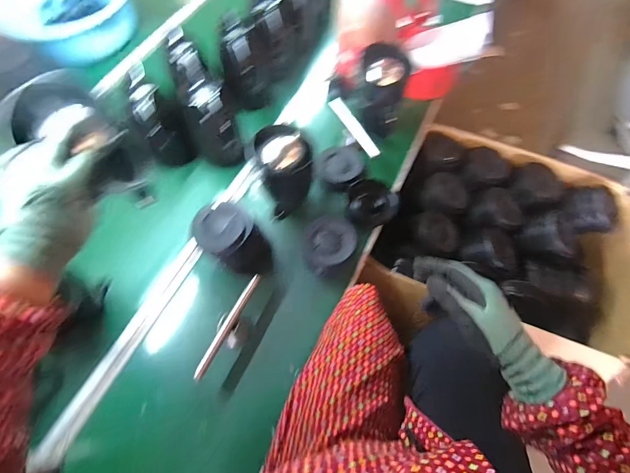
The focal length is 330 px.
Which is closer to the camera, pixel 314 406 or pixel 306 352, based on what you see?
pixel 314 406

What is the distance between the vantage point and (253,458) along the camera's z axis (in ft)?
1.882

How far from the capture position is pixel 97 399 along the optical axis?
611mm

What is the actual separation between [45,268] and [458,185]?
34.18 inches

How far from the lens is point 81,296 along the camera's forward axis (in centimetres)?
65.2

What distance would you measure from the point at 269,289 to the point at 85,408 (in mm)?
397

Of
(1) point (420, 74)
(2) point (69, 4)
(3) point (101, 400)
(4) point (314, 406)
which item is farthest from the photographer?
(2) point (69, 4)

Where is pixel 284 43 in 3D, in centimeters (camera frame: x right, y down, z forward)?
(-8.6, -53.8, 91.5)

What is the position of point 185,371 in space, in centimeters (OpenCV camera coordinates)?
(-25.2, 26.1, 63.8)

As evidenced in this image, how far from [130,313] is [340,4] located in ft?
2.959

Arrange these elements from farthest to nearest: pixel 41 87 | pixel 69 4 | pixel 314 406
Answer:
pixel 69 4, pixel 314 406, pixel 41 87

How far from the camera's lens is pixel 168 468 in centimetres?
56.1

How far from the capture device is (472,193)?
0.863 meters

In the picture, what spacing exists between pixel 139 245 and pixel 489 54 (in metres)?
2.488

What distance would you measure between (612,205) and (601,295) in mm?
255

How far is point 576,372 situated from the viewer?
340 mm

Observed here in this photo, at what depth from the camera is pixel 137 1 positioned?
3.426 feet

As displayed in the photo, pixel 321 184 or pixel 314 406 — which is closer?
pixel 314 406

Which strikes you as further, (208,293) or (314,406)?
(208,293)

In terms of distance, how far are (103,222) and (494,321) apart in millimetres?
713

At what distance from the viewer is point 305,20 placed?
1.041 metres

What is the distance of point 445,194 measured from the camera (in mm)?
884

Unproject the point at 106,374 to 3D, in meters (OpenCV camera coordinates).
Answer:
(-0.399, 0.265, 0.630)
